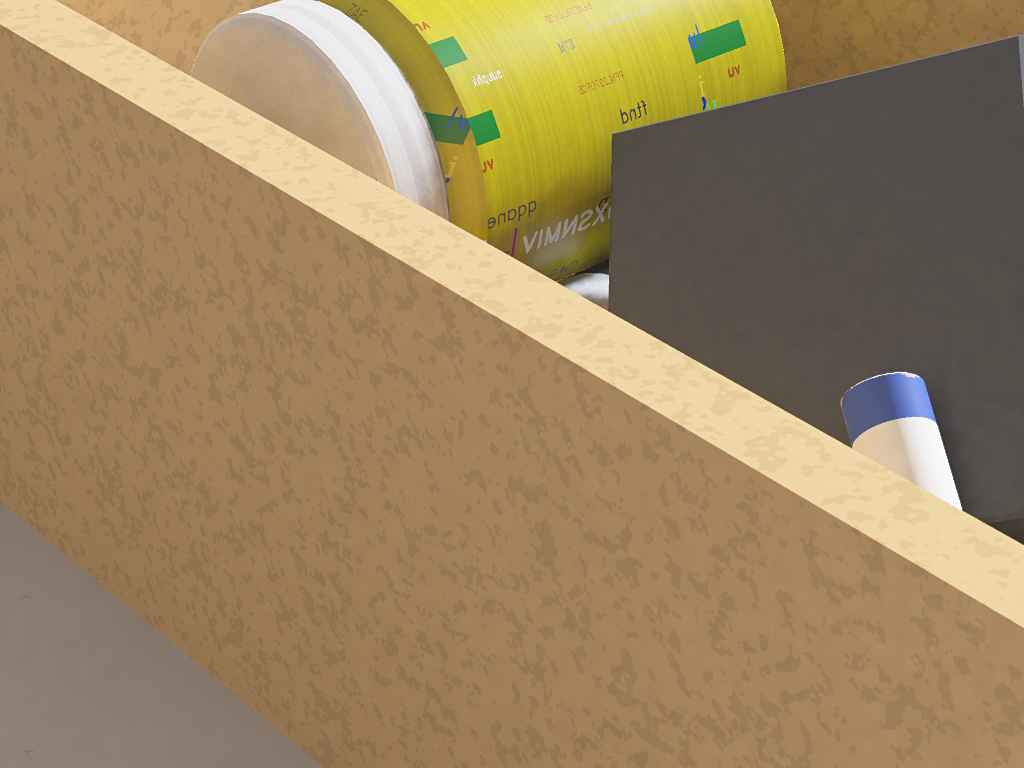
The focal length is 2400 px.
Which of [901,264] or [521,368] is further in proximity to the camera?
[901,264]

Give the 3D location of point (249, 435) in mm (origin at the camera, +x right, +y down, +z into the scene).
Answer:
(-47, 9, 428)

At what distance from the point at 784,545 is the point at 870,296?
10.1 cm

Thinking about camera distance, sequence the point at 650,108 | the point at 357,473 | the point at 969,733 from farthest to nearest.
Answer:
the point at 650,108 > the point at 357,473 > the point at 969,733

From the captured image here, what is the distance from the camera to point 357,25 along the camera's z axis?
1.459ft

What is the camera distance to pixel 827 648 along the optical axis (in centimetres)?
32.7

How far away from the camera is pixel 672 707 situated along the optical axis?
14.16 inches

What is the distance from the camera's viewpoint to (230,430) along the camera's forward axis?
1.421ft

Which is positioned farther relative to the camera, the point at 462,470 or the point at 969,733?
the point at 462,470

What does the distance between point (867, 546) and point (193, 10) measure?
10.62 inches

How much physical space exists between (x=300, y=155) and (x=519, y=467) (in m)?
0.071

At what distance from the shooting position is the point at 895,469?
0.385m

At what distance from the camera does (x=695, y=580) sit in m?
0.344

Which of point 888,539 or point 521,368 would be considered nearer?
point 888,539

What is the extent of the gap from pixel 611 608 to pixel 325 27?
0.450 ft

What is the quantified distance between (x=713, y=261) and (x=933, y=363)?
0.049 metres

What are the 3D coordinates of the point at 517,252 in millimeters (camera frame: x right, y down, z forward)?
(1, -25, 459)

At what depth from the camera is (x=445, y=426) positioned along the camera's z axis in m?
0.379

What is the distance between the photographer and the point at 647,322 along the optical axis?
0.436m

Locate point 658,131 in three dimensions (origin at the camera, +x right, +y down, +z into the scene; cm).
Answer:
(2.8, -4.8, 45.4)

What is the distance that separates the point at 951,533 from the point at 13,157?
8.69 inches

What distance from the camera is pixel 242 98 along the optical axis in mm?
460

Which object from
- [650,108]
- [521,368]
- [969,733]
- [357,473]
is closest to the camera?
[969,733]
